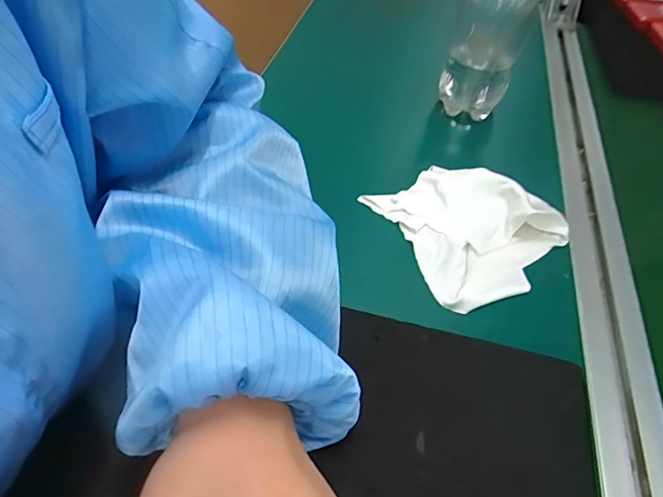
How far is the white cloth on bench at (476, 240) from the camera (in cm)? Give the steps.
Edge pixels: (429, 167), (527, 293)
True size ≈ 11.7 cm
Apparent size = √((527 − 429)² + (293 − 167)²) = 160 px
Focal length ≈ 470 px
Distance = focal length × true size ÷ apparent size = 470 × 11.7 ÷ 160 = 34.4 cm
